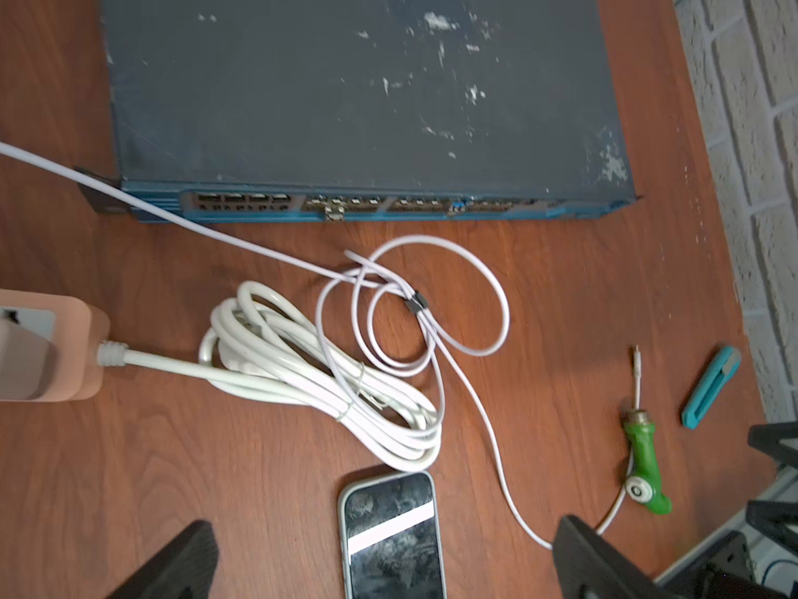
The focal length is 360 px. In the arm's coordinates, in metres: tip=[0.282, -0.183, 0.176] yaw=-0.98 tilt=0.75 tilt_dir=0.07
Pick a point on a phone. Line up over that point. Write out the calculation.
Phone: at (394, 579)
Where the gripper would land: (287, 445)
Error right in the image ≈ 0.078 m
Error up in the image ≈ -0.091 m
Image right, in the arm's axes = (cos(yaw), sin(yaw)) = (cos(-0.98), sin(-0.98)) = (0.557, -0.830)
Image up, in the arm's axes = (-sin(yaw), cos(yaw)) = (0.830, 0.557)
Move = error right × image right + error up × image up = 0.078 × (0.557, -0.830) + (-0.091) × (0.830, 0.557) = (-0.032, -0.115) m
Target = tip + move = (0.282, -0.183) + (-0.032, -0.115) = (0.250, -0.298) m
Length of the move = √((-0.032)² + (-0.115)²) = 0.119 m
Lined up already (within 0.02 m)? 0.119 ≥ 0.02, so no
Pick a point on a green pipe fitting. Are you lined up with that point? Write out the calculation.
Green pipe fitting: at (645, 477)
Where the gripper would land: (287, 445)
Error right in the image ≈ 0.359 m
Error up in the image ≈ -0.050 m
Image right, in the arm's axes = (cos(yaw), sin(yaw)) = (cos(-0.98), sin(-0.98)) = (0.557, -0.830)
Image up, in the arm's axes = (-sin(yaw), cos(yaw)) = (0.830, 0.557)
Move = error right × image right + error up × image up = 0.359 × (0.557, -0.830) + (-0.050) × (0.830, 0.557) = (0.158, -0.326) m
Target = tip + move = (0.282, -0.183) + (0.158, -0.326) = (0.440, -0.509) m
Length of the move = √(0.158² + (-0.326)²) = 0.362 m
Lined up (within 0.02 m)? 0.362 ≥ 0.02, so no
